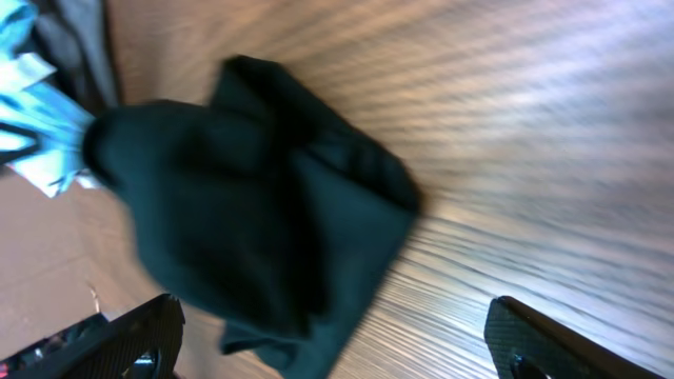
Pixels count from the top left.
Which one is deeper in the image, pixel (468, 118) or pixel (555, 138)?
pixel (468, 118)

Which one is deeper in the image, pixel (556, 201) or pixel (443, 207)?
pixel (443, 207)

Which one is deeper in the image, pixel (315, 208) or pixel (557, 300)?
pixel (315, 208)

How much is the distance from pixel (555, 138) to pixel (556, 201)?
1.1 inches

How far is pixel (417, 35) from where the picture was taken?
6.8 inches

